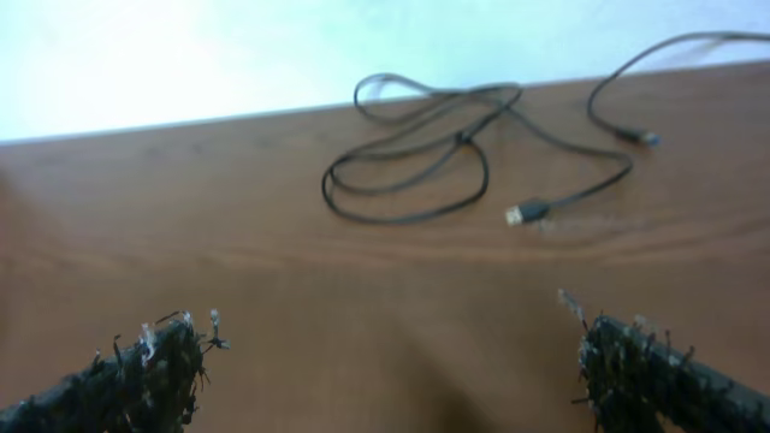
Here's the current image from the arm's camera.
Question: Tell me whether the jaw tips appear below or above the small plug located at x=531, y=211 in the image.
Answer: below

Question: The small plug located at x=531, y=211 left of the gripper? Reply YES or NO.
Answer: NO

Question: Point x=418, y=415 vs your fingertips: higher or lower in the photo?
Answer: lower

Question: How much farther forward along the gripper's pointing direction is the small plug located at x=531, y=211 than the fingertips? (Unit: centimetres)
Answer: about 22.5cm

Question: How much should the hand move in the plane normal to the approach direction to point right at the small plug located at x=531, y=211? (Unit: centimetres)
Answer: 12.3cm to the right and 6.0cm down

